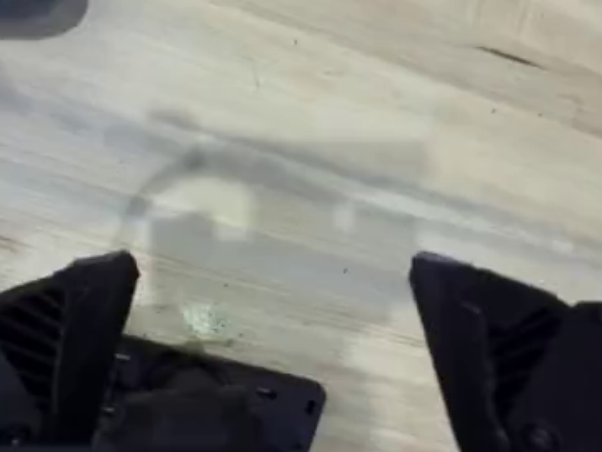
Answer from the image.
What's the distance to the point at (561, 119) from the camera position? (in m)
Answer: approx. 0.478 m
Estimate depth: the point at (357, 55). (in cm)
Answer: approx. 44.0 cm
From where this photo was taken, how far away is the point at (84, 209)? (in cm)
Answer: approx. 41.6 cm
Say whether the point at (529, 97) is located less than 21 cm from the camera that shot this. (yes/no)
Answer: no
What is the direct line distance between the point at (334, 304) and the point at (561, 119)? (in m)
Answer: approx. 0.225 m
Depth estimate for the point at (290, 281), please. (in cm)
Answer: approx. 45.3 cm
